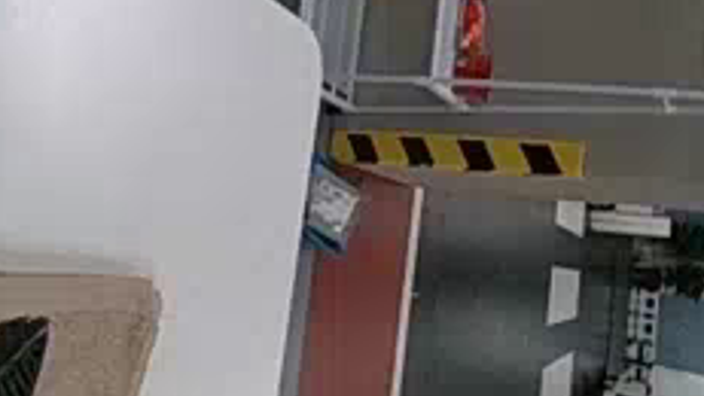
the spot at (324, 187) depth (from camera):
2.01 m
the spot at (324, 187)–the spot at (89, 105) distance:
1.69 m
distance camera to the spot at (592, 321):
8.93 m
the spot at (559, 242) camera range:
6.53 m
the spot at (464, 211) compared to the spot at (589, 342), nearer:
The spot at (464, 211)
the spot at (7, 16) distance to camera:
0.28 m
